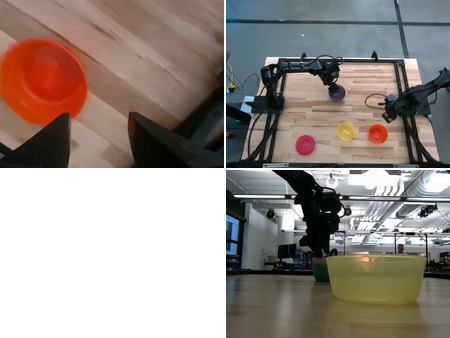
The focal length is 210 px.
what is distance of the orange bowl located at (42, 80) to the camera
Roughly is fine. 31 centimetres
I need to center on the orange bowl located at (42, 80). Shift left or right? Left
